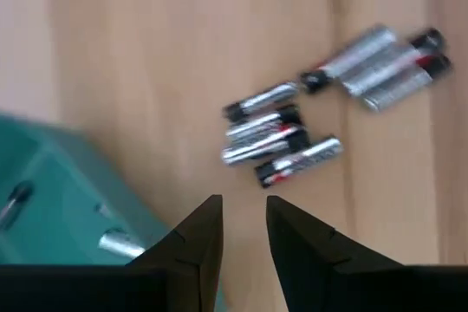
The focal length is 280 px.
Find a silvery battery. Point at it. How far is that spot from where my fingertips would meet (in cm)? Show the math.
Where the fingertips would meet: pixel (250, 207), depth ≈ 11.0 cm
Silvery battery: pixel (399, 55), depth ≈ 14.4 cm
Ahead = object depth - fingertip depth = 14.4 - 11.0 = 3.4 cm
Right of the fingertips ≈ 8.1 cm
Down from the fingertips ≈ -7.2 cm
Total distance = √(ahead² + right² + down²) = √(3.4² + 8.1² + (-7.2)²) = 11.4 cm
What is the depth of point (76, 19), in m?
0.20
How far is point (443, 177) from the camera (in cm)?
15.1
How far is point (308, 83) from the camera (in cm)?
15.3
